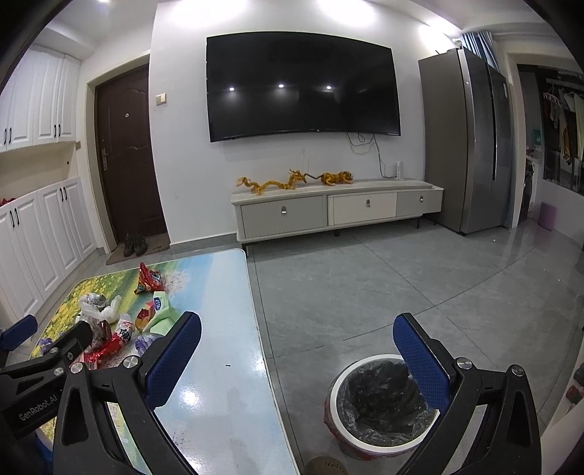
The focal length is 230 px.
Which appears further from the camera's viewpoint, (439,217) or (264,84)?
(439,217)

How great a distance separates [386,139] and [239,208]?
1.399 meters

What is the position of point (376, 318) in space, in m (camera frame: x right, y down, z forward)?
(0.351, 0.308, 0.925)

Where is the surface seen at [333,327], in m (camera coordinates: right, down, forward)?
(0.156, 0.331, 0.908)

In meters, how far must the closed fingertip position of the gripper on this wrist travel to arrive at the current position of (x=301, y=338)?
0.800

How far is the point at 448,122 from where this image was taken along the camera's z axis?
4.686 feet

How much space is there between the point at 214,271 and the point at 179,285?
87 millimetres

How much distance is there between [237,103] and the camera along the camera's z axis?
128.7cm

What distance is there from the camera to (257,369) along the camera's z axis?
10.07 inches

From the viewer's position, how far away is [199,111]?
130.4 centimetres

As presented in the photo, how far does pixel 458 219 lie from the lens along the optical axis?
1633 millimetres

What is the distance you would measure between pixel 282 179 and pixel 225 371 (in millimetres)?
1579

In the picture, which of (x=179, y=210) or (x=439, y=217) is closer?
(x=179, y=210)

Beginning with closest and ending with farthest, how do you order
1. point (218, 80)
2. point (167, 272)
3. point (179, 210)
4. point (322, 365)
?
1. point (167, 272)
2. point (322, 365)
3. point (218, 80)
4. point (179, 210)

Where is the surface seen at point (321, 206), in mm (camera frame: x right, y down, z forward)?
(167, -288, 1522)

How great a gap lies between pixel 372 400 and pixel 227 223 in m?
1.581

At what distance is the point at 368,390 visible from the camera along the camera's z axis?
1.440ft

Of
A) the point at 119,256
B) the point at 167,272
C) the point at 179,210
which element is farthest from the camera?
the point at 119,256

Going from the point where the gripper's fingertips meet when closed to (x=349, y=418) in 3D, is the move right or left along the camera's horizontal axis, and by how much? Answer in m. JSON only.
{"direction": "right", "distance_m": 0.099}

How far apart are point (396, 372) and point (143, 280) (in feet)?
1.947

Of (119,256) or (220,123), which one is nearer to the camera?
(220,123)

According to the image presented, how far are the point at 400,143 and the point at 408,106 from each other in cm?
40.1

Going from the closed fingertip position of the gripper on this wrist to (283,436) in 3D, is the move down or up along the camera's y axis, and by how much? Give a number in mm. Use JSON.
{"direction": "down", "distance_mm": 155}

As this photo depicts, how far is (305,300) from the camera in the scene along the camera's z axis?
1088 millimetres

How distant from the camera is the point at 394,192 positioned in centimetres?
161.0

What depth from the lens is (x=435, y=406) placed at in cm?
5.7

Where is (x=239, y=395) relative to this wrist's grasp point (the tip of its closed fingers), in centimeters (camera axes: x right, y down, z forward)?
(-6.9, 13.6, 9.0)
